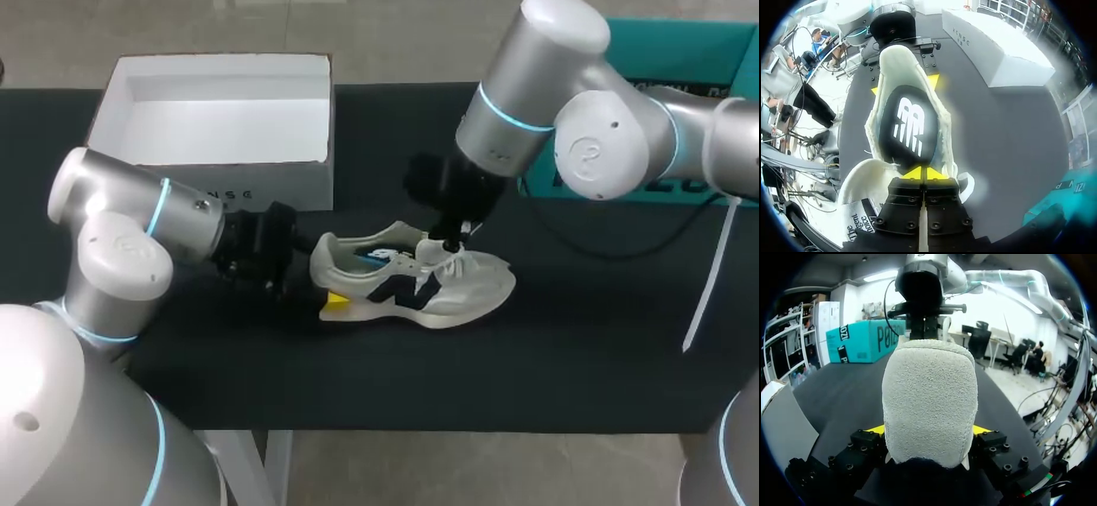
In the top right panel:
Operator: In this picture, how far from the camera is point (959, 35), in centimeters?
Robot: approximately 24.8 cm
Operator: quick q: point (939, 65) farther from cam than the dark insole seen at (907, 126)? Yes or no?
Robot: yes
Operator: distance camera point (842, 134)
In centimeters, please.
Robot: approximately 21.6 cm
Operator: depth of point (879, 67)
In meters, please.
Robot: approximately 0.161 m
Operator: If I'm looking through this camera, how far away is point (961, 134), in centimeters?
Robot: approximately 18.7 cm
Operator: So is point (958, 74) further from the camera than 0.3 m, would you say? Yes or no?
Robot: no
